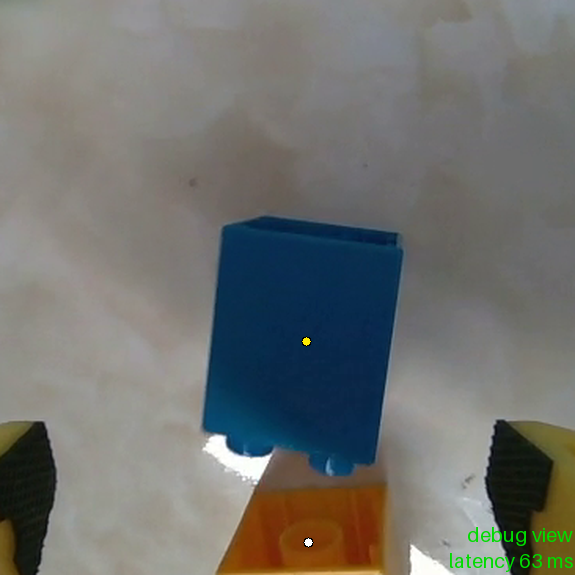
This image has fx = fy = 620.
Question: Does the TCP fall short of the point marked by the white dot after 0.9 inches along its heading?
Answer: no

